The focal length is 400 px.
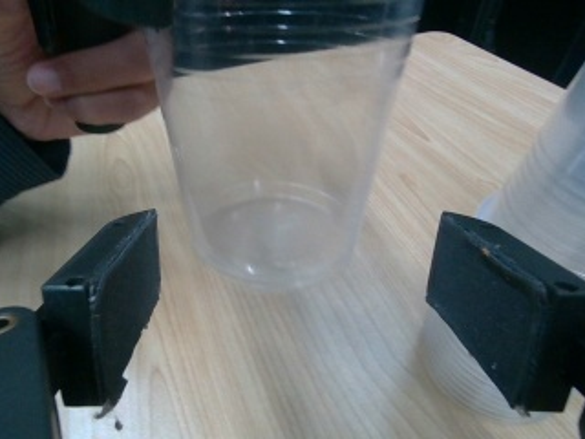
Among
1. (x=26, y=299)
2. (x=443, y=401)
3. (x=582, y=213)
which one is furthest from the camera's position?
(x=26, y=299)

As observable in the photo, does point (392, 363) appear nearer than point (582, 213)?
No

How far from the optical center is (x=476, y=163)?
360 mm

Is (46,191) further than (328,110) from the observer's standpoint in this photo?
Yes

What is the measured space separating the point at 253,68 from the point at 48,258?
259mm

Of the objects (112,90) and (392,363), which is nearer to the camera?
(112,90)

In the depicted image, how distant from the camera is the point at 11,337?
0.057 m

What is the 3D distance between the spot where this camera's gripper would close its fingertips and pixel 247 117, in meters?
0.041

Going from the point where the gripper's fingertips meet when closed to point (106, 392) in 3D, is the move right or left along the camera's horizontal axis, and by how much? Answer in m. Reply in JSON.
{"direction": "left", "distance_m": 0.031}

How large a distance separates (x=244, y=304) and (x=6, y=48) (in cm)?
17.7

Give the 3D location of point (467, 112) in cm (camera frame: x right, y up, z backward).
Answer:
(17.8, 11.0, -42.4)

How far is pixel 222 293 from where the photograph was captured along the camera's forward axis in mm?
252

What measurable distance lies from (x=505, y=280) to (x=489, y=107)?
0.413m

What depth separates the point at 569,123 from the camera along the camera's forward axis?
0.130m

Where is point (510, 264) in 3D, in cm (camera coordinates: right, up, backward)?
(4.1, -0.9, -7.9)

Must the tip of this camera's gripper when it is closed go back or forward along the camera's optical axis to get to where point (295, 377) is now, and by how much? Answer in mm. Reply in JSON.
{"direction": "forward", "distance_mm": 102}

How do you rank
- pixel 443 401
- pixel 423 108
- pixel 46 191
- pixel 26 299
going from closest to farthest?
pixel 443 401 → pixel 26 299 → pixel 46 191 → pixel 423 108

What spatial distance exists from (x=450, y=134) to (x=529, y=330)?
35.4 cm

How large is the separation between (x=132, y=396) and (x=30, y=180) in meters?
0.135

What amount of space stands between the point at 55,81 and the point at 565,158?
181mm

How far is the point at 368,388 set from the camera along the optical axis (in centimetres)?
21.3

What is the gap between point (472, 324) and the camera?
8.9cm

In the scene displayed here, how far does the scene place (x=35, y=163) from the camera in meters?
0.210

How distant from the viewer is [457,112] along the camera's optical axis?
0.424 meters

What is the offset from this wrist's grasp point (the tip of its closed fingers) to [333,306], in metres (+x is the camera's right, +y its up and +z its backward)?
(0.027, -0.047, -0.136)

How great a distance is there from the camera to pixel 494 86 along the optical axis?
0.467m

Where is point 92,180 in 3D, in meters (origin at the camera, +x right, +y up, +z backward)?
(-0.174, 0.034, -0.330)
